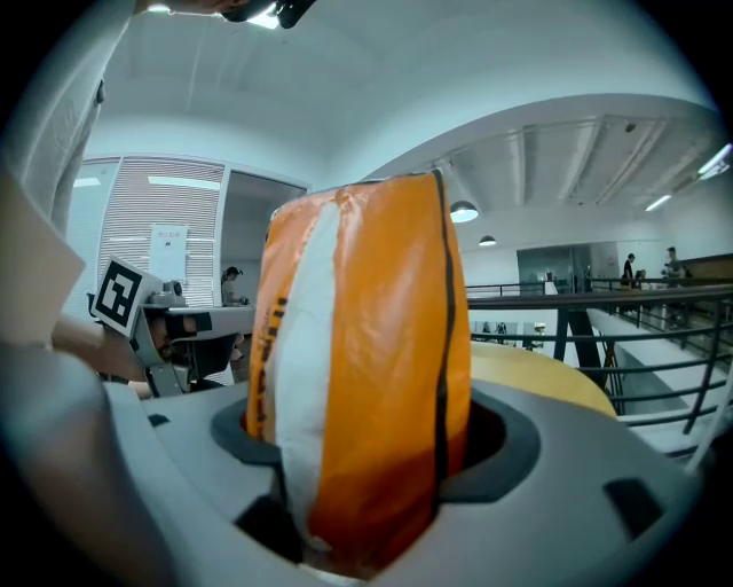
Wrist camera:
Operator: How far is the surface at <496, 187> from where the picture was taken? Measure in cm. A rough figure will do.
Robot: 320
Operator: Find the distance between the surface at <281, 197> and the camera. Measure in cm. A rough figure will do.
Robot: 188
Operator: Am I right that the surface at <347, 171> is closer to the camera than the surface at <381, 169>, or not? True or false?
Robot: False.
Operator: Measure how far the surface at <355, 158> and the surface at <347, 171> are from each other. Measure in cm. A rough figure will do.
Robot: 15
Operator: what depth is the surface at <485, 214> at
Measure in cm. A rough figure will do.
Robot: 433
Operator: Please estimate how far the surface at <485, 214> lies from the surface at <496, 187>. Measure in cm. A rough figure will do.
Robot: 122
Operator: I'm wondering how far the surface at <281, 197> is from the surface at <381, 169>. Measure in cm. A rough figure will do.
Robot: 134
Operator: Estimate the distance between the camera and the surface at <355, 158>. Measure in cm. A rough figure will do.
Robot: 150
